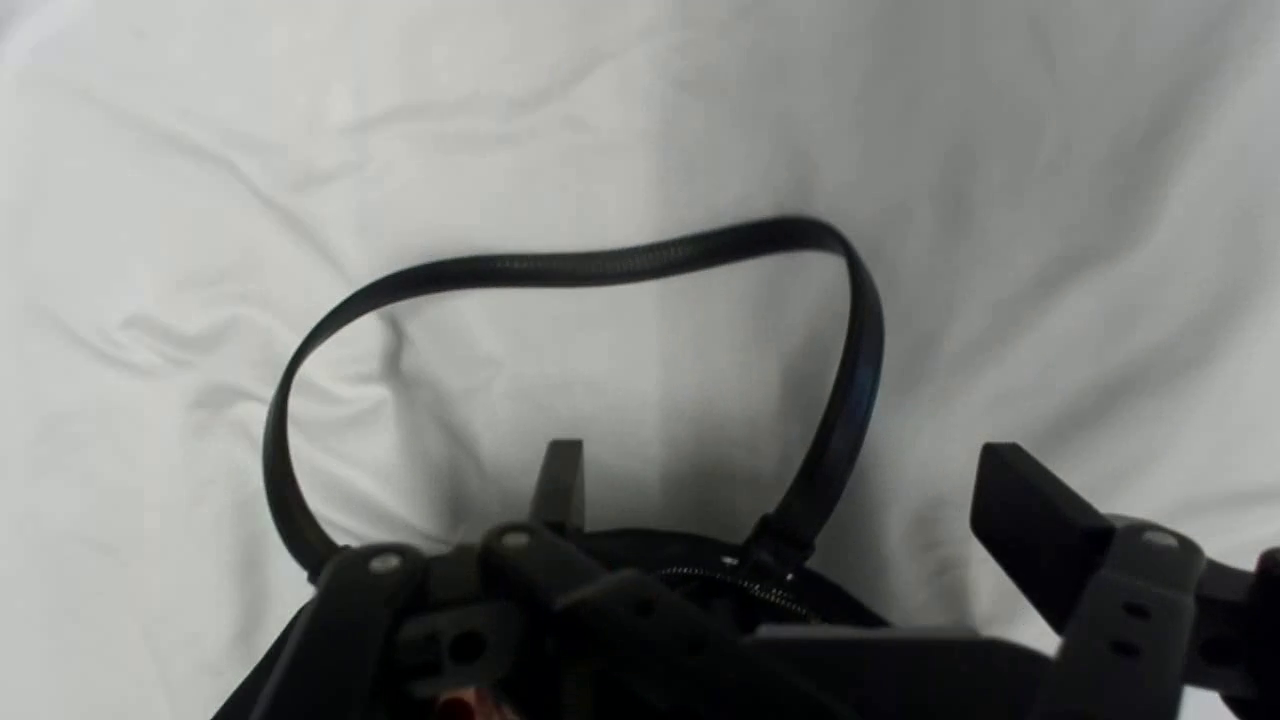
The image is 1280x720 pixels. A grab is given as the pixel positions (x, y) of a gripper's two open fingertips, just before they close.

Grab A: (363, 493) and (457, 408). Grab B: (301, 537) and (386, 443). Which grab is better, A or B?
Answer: B

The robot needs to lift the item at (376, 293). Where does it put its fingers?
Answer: [[253, 434], [343, 353]]

